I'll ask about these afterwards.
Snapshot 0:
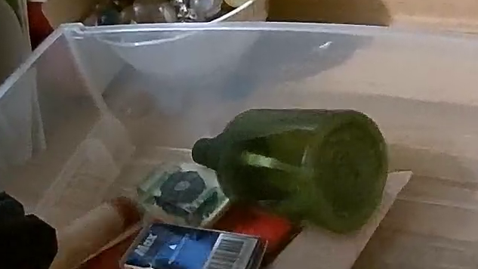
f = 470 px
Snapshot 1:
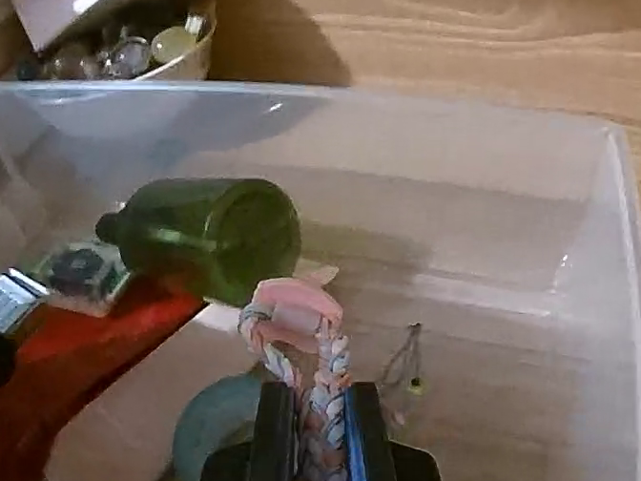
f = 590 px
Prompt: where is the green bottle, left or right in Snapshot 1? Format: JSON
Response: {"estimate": "left"}

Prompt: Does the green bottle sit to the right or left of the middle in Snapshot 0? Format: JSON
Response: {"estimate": "right"}

